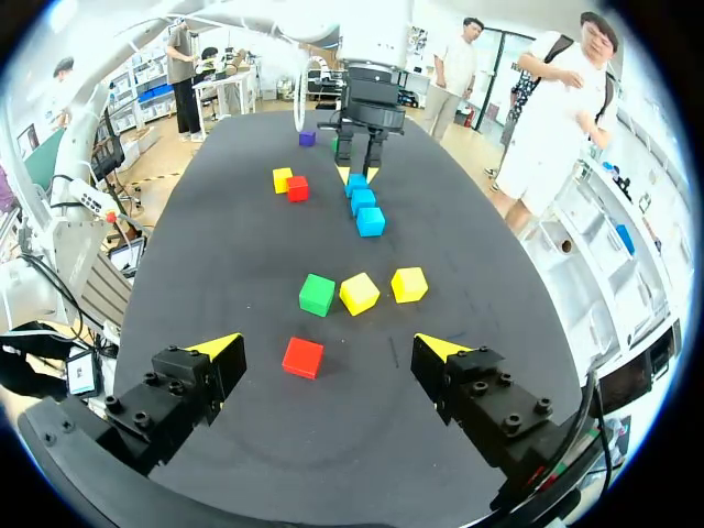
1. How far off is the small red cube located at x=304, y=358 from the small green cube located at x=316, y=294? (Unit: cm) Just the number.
6.7
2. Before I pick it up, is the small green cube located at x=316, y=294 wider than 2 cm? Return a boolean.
True
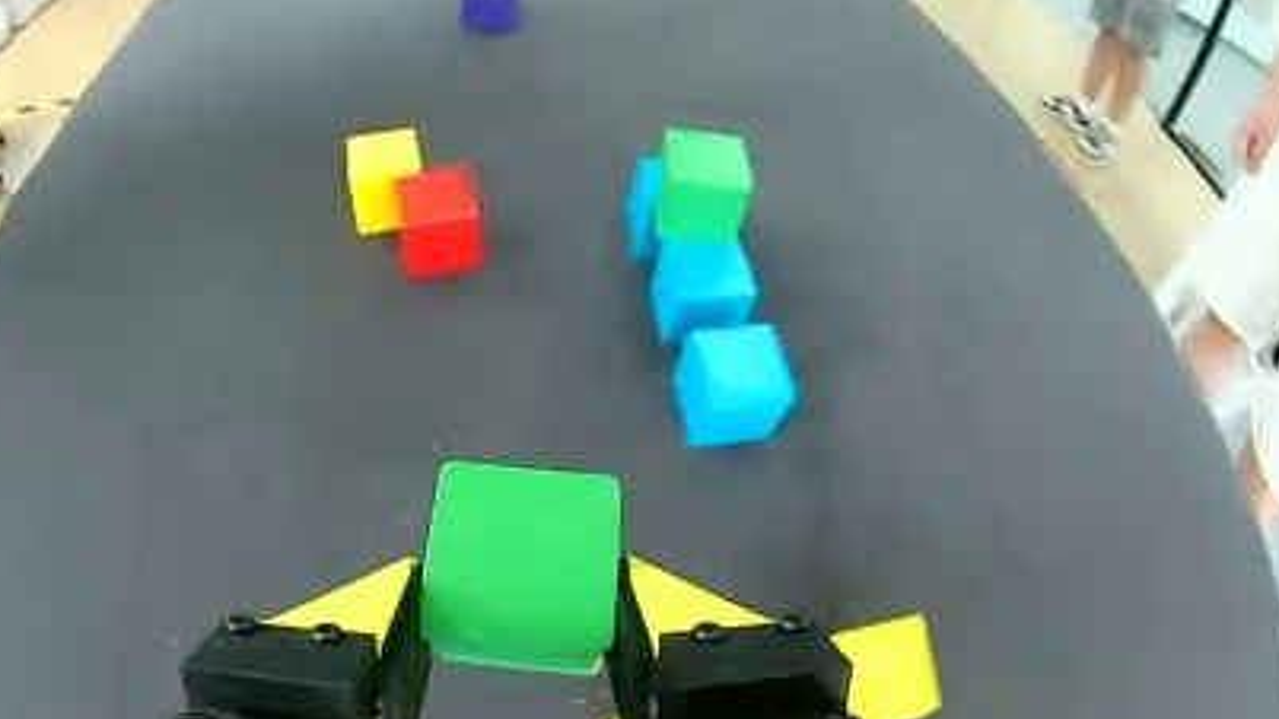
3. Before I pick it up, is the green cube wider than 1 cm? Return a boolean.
True
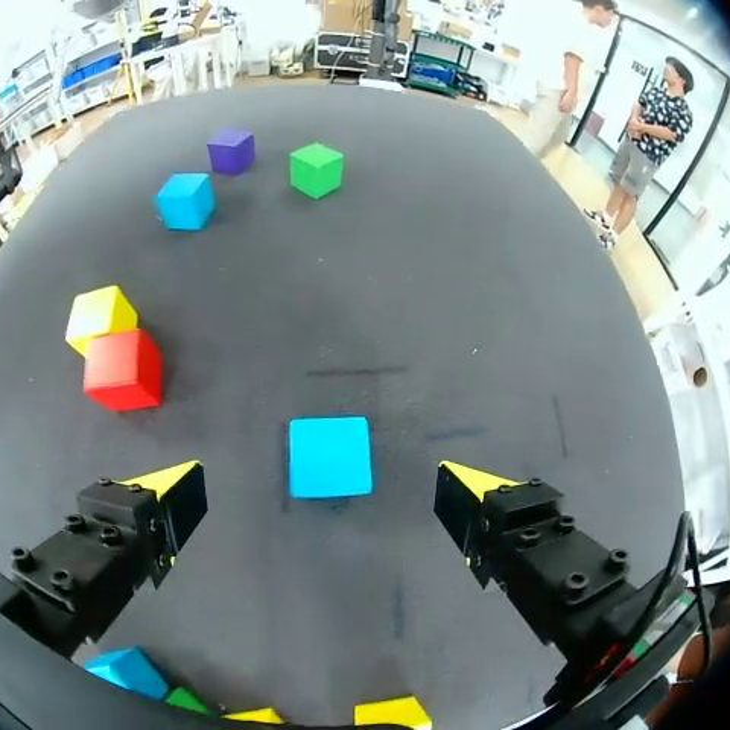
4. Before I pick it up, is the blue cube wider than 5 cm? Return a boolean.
False
